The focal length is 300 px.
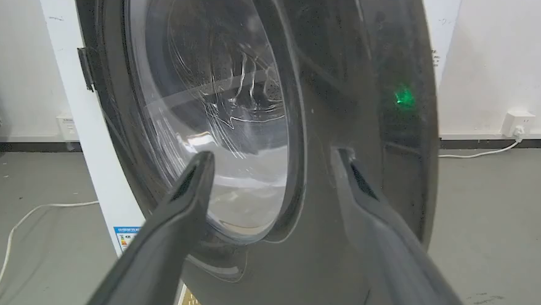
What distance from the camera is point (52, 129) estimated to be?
1139 mm

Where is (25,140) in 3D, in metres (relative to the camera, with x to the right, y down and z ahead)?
(-0.947, -0.046, 1.161)

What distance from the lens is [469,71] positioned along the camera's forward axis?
101.7 centimetres

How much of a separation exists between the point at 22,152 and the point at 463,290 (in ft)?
5.039

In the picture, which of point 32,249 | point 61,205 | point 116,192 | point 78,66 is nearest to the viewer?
point 78,66

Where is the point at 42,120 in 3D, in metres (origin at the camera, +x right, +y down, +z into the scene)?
(-0.850, -0.121, 1.120)

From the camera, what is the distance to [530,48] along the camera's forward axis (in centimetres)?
97.2

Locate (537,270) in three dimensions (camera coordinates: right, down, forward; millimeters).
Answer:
(639, 283, 683)

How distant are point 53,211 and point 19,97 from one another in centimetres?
49.0

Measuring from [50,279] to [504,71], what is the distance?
1491mm

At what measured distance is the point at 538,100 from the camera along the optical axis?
107.0cm

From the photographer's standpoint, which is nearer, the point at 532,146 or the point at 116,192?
the point at 116,192

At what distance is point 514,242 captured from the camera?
761 mm

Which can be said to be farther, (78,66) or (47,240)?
(47,240)

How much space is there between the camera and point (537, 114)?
1101 mm

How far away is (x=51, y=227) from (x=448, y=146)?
4.465ft

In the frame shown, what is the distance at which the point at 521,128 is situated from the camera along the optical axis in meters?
1.079

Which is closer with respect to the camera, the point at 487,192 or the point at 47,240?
the point at 47,240

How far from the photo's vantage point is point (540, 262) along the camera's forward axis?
704 millimetres

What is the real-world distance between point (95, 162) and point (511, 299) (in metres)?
0.894

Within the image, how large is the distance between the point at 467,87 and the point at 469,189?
0.373 m

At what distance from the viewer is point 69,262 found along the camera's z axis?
732 millimetres

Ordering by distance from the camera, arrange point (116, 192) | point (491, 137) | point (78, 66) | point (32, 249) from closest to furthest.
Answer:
1. point (78, 66)
2. point (116, 192)
3. point (32, 249)
4. point (491, 137)
